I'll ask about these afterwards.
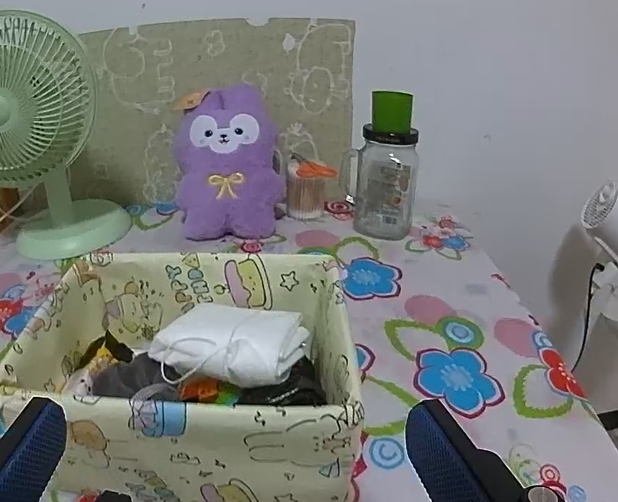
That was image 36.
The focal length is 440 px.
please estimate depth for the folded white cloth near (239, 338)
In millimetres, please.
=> Looking through the camera, the folded white cloth near (239, 338) is about 245 millimetres away.
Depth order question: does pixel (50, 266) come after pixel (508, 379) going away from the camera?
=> yes
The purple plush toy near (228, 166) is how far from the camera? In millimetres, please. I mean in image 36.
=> In camera coordinates, the purple plush toy near (228, 166) has a depth of 541 millimetres.
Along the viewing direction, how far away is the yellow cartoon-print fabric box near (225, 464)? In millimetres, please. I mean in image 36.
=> The camera sees the yellow cartoon-print fabric box near (225, 464) at a depth of 203 millimetres.
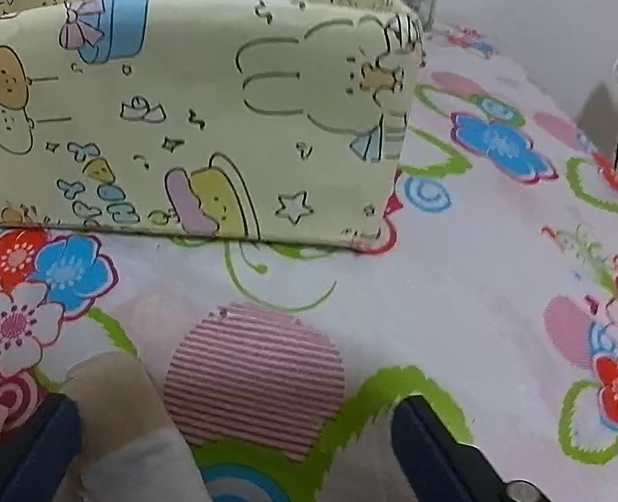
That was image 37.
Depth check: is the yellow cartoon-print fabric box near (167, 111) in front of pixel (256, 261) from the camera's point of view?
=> yes
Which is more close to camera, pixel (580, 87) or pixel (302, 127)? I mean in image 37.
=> In the depth comparison of pixel (580, 87) and pixel (302, 127), the closer one is pixel (302, 127).
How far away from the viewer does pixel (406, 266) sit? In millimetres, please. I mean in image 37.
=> Pixel (406, 266) sits 183 millimetres from the camera.
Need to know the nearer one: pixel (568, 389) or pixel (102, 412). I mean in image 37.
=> Of pixel (102, 412) and pixel (568, 389), the one nearer the lens is pixel (102, 412).
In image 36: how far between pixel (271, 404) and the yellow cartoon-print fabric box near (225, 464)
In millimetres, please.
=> The actual distance between pixel (271, 404) and the yellow cartoon-print fabric box near (225, 464) is close to 46 millimetres.
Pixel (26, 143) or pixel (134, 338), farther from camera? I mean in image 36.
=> Measured from the camera, the farther of pixel (26, 143) and pixel (134, 338) is pixel (26, 143).
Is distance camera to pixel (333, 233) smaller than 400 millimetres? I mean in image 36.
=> no
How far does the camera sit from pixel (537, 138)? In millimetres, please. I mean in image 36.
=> Pixel (537, 138) is at a depth of 681 millimetres.
